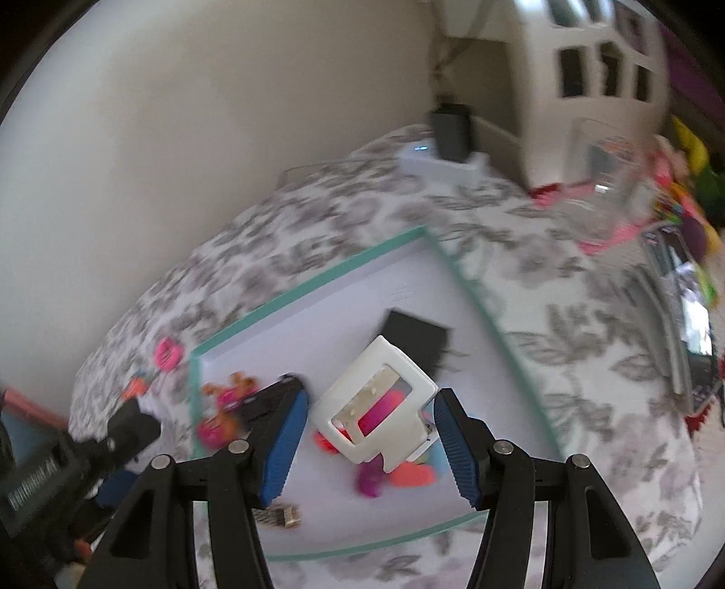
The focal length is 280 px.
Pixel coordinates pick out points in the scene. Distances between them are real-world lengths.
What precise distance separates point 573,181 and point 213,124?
53.6 centimetres

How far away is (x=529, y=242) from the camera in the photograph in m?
0.23

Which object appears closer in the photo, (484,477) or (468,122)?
(484,477)

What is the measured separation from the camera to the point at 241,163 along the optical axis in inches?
15.94

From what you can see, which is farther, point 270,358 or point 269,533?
point 270,358

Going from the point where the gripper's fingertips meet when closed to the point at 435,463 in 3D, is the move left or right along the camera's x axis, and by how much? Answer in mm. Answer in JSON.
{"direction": "right", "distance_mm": 44}

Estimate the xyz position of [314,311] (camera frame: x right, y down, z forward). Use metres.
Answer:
(-0.054, -0.008, 0.277)

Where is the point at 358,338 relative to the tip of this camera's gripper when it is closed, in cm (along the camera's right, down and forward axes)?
(-0.9, -2.0, 11.8)

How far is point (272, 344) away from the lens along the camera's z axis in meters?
0.28

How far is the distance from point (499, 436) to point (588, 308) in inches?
5.33

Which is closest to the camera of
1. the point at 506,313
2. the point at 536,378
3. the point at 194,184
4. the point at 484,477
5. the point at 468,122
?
the point at 484,477

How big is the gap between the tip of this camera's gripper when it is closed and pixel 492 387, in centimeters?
10.9

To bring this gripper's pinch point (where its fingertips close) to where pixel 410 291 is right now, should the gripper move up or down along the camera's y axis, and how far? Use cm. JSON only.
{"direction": "up", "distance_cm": 6.2}

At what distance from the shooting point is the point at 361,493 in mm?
181

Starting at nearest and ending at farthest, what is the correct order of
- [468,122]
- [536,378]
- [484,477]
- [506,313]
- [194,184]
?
[484,477] → [536,378] → [506,313] → [468,122] → [194,184]

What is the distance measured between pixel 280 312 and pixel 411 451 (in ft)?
0.70

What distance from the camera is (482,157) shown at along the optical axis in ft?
0.91

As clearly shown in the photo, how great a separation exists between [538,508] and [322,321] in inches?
9.82

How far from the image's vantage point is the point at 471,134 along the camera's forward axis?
0.25 m

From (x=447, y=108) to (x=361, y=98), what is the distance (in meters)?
0.24

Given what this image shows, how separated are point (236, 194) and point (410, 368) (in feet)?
1.62

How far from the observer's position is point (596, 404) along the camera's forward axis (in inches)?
5.95

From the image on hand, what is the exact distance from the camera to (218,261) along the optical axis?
1.312 feet

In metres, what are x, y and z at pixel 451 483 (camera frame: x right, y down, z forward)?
(0.059, 0.114, 0.165)

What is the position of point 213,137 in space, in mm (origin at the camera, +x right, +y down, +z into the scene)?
(-266, -315, 350)

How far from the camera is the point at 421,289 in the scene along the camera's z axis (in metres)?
0.25

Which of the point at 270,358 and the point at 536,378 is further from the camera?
the point at 270,358
